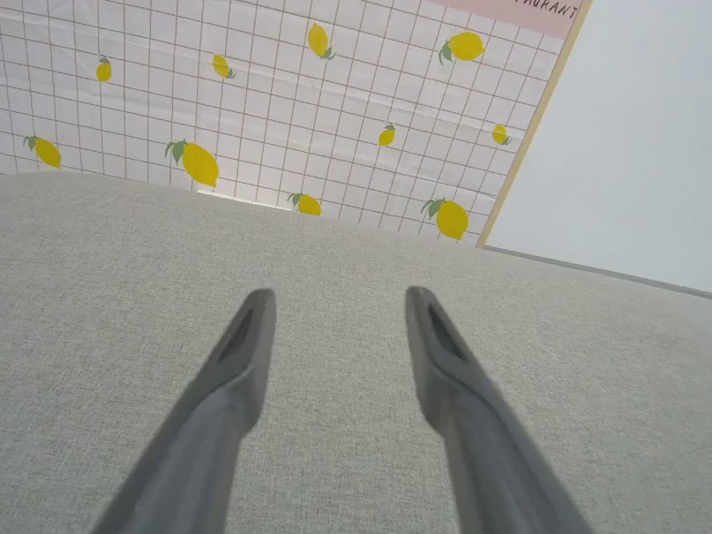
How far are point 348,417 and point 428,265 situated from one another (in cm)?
22.0

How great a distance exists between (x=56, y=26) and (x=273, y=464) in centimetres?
95.3

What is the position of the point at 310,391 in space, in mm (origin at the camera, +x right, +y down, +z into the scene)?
(-27, 73, 249)

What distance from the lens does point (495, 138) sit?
0.93 metres

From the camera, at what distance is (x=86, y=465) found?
0.602ft

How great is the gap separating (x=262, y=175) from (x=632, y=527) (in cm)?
86.8

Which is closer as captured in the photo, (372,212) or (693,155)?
(372,212)

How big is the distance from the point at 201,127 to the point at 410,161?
452 mm

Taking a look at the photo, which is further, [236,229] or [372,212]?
[372,212]

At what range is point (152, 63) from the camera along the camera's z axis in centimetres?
81.1

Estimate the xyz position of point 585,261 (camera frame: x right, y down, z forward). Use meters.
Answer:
(0.656, -0.017, 1.276)

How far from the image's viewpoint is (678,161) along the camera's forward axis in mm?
1137

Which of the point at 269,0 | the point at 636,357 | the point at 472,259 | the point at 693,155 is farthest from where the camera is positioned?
the point at 693,155

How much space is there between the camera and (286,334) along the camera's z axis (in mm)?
284

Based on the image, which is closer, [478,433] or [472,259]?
[478,433]

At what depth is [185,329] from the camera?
0.26 m

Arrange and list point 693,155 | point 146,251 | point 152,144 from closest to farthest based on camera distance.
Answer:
point 146,251 → point 152,144 → point 693,155

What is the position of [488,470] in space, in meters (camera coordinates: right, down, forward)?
(0.020, 0.031, 0.067)

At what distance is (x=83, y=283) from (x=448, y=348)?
28.1 centimetres

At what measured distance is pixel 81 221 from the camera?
348 mm

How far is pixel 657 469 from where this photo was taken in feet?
0.89

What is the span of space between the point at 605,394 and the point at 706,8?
108.2 centimetres

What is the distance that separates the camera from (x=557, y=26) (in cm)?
83.1
